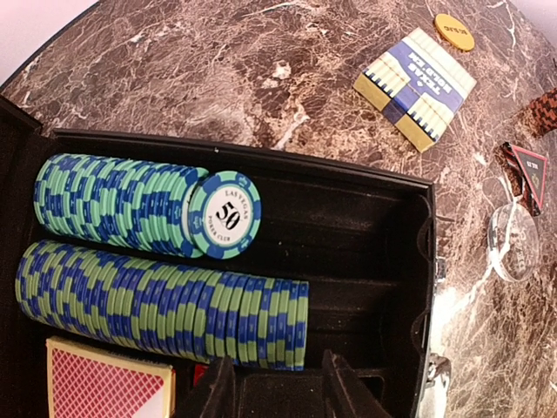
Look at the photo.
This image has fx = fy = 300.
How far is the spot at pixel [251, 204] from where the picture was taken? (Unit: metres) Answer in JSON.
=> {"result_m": 0.142}
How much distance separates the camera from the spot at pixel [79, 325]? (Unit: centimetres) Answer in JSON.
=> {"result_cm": 9.7}
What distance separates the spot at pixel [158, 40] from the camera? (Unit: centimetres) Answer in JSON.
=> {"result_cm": 18.0}
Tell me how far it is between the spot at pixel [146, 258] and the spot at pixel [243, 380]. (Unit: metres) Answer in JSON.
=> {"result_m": 0.070}
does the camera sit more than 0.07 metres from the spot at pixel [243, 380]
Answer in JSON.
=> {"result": true}
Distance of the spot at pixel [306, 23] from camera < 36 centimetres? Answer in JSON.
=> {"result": true}
